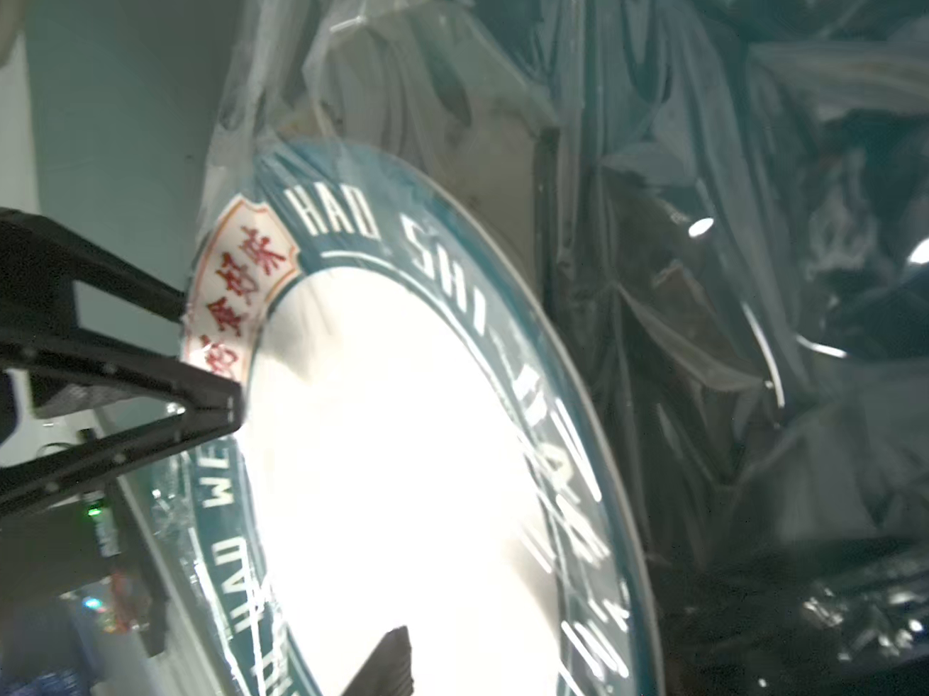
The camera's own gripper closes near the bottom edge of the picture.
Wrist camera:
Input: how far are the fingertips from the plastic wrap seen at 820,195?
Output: approx. 0.091 m
